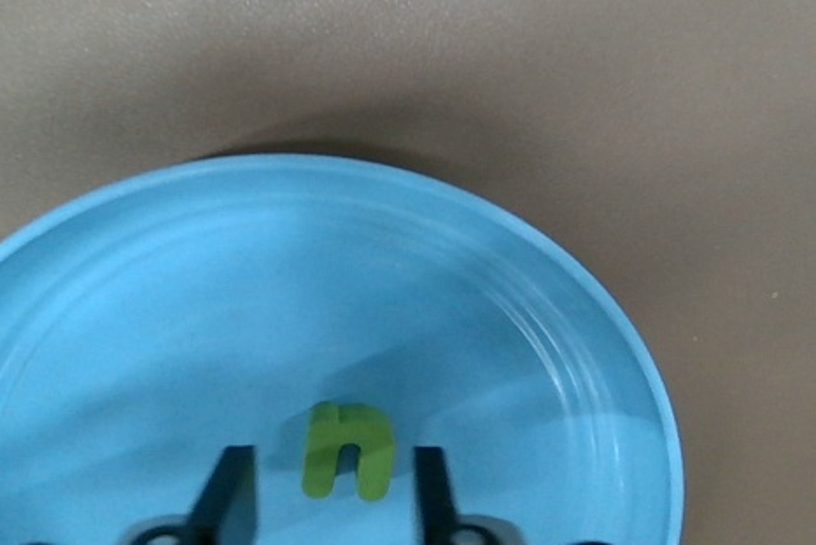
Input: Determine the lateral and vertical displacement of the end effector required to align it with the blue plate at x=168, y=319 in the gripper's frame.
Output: 3.9 centimetres left, 4.0 centimetres up
